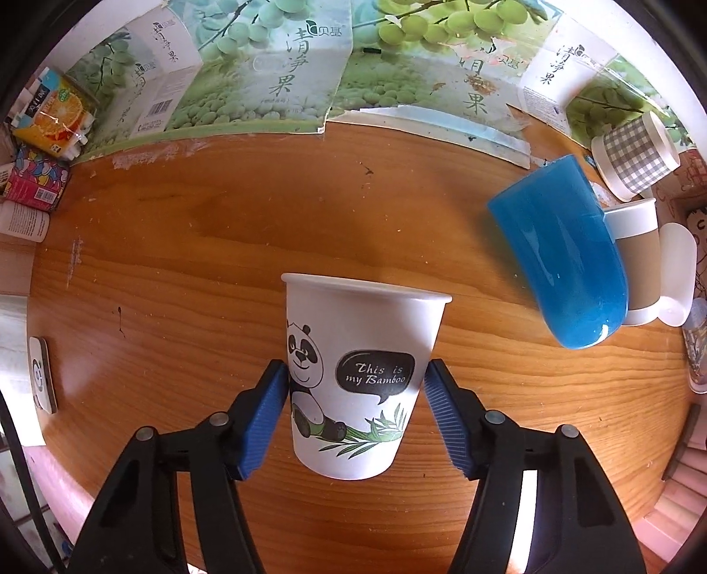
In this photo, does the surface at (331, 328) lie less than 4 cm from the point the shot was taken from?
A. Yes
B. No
B. No
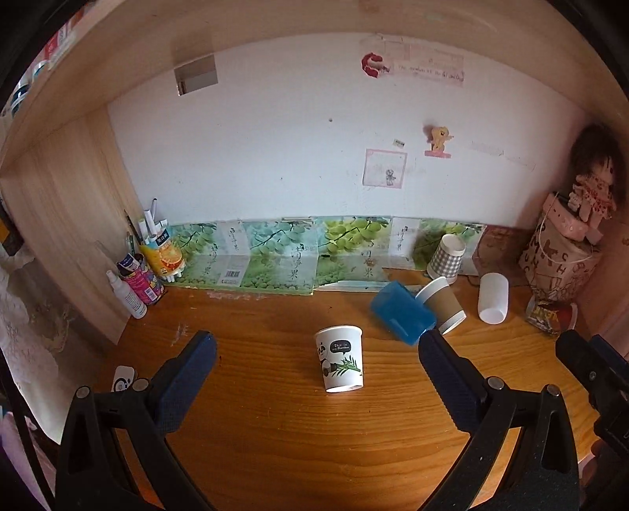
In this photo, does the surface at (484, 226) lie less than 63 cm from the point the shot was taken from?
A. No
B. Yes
B. Yes
